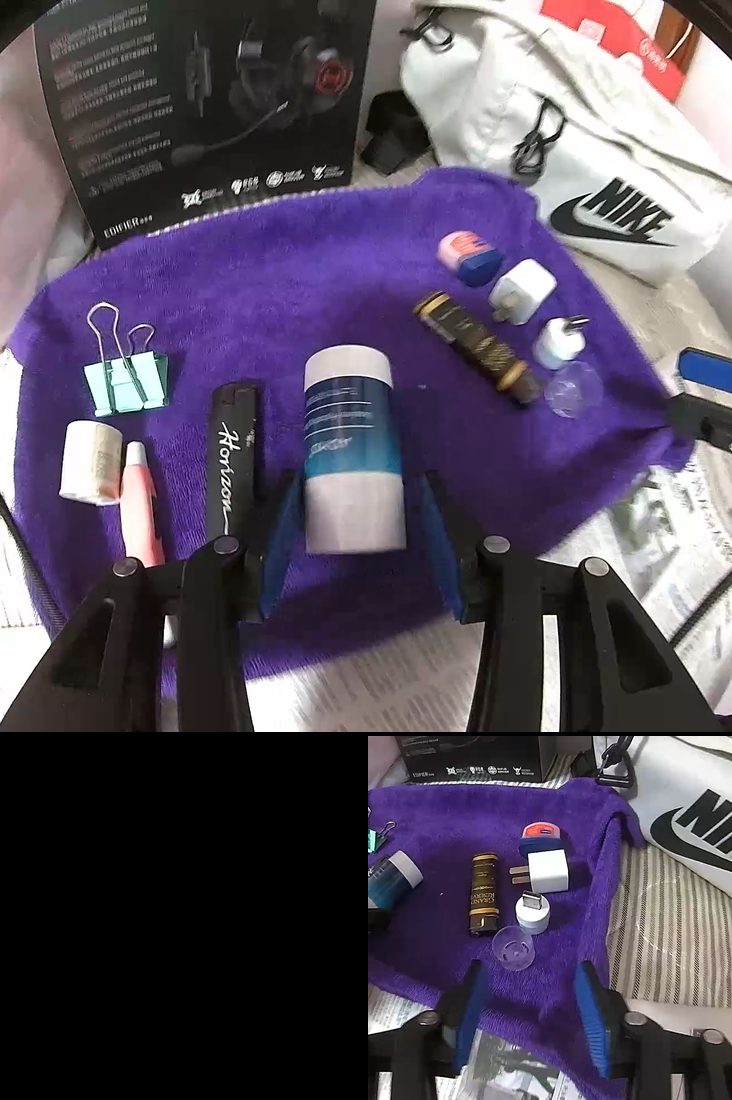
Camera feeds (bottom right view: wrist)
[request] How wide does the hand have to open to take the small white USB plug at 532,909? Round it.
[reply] 2 cm
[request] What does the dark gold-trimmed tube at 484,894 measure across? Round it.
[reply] 2 cm
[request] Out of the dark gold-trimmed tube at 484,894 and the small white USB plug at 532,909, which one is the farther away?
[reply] the dark gold-trimmed tube
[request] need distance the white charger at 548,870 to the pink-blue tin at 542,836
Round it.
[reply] 4 cm
